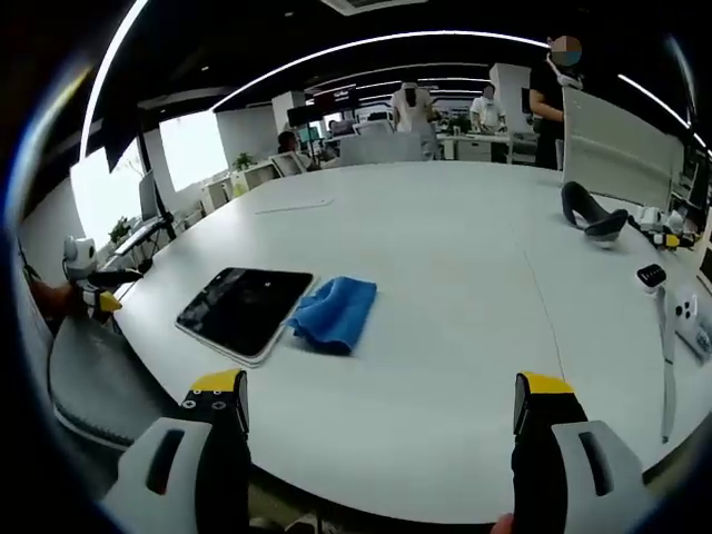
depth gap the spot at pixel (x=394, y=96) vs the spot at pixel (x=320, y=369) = 69.7 inches.
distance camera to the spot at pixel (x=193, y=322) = 11.3 inches.
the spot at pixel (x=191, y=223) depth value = 155.5 inches.
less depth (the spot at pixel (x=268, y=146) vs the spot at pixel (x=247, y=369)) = The spot at pixel (x=247, y=369).
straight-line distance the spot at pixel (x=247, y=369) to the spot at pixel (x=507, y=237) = 17.6 inches.
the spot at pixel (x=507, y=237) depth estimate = 14.5 inches.
